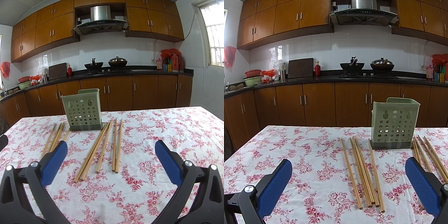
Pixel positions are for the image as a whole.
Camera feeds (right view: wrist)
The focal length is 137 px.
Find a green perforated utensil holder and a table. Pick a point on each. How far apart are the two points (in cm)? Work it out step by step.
Green perforated utensil holder: at (394, 123), depth ≈ 35.8 cm
Table: at (296, 153), depth ≈ 36.3 cm
Gap across the image ≈ 28.8 cm
Depth gap = 36.3 - 35.8 = 0.5 cm
Straight-line distance = sqrt(gap across the image^2 + depth gap^2) = sqrt(28.8^2 + 0.5^2) = 28.8 cm
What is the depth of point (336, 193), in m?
0.24
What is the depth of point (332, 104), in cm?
152.9
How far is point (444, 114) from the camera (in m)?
1.52
